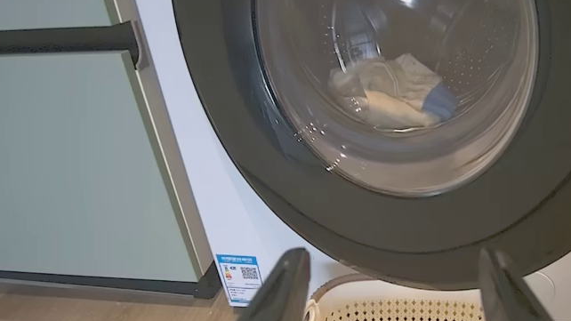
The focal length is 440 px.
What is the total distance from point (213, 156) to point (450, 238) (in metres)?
0.35

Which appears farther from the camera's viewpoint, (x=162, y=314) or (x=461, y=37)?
(x=162, y=314)

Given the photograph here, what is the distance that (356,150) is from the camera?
1.726 feet

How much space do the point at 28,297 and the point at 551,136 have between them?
1.03 meters

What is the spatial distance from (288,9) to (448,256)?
32.9cm

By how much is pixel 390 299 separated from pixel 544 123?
412mm

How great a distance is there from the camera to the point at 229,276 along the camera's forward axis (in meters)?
0.76

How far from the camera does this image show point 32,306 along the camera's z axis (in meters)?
0.96

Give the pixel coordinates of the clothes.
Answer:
[390, 90]

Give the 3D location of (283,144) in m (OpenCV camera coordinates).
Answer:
(-0.001, -0.019, 0.559)

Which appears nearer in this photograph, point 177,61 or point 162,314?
point 177,61

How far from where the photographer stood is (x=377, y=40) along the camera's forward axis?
52.0cm

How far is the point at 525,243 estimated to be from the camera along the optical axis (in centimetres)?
34.9

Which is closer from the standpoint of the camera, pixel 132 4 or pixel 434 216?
pixel 434 216

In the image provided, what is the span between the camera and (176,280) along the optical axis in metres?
0.80

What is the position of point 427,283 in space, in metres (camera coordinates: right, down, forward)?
(0.149, 0.132, 0.443)

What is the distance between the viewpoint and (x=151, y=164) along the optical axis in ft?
2.24

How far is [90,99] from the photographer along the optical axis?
2.144 feet
